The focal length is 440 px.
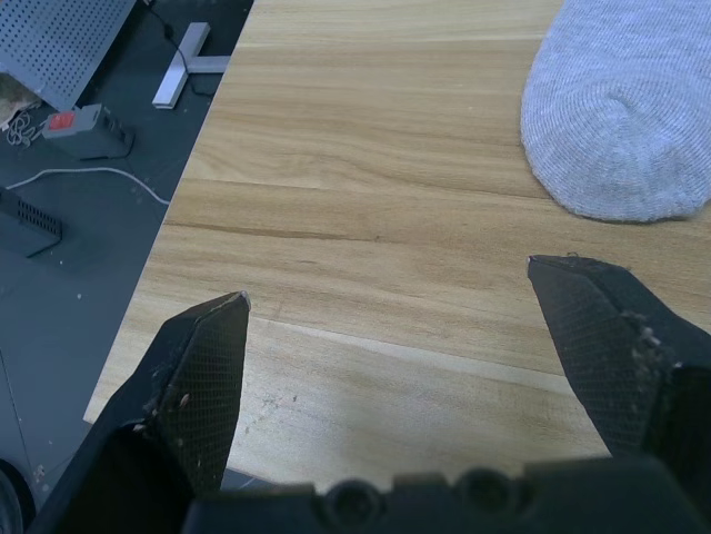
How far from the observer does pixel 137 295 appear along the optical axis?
22.4 centimetres

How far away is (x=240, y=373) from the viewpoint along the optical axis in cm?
10.0

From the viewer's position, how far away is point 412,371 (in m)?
0.171

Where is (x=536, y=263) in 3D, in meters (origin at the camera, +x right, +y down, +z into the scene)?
(0.044, 0.000, 0.105)

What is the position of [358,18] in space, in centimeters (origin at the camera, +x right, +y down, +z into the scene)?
(0.2, -16.4, 29.3)

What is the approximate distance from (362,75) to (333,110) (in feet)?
0.102

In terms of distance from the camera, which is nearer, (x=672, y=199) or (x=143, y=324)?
(x=672, y=199)

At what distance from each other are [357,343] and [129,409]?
0.124 metres

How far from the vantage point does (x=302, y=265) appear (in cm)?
20.7

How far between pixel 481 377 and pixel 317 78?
207mm

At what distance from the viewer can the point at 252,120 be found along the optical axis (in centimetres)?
27.1

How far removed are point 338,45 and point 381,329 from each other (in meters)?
0.201

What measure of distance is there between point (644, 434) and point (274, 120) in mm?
248

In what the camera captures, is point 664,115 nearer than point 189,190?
Yes

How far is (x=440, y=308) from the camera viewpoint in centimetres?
18.0

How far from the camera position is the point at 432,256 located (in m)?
0.192

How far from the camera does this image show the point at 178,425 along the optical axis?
2.62 inches

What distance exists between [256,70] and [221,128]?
0.053 m

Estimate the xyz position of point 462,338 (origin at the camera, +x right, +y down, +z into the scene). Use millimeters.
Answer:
(42, 30, 172)

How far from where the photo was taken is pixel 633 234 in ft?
0.540
